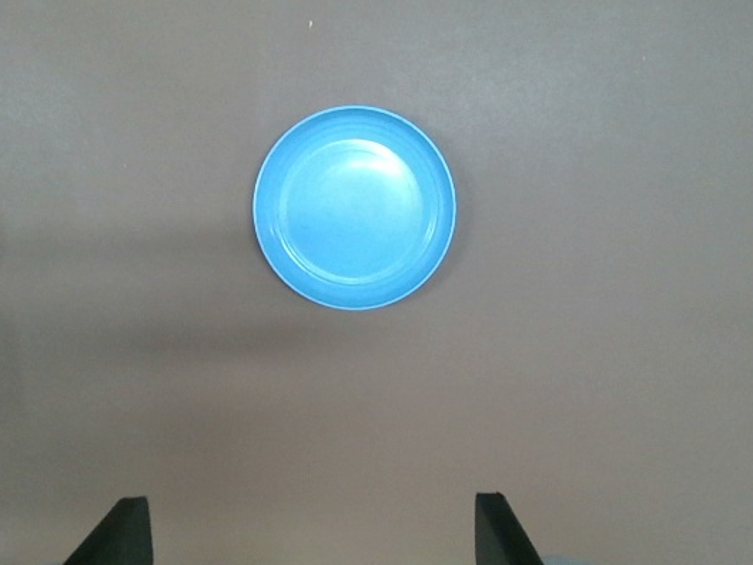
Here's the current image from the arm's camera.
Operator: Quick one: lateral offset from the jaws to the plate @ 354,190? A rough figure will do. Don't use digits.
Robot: Two centimetres to the right
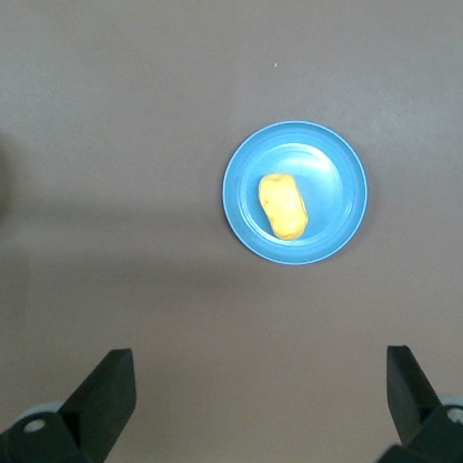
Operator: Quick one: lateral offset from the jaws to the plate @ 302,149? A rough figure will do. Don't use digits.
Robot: Three centimetres to the right
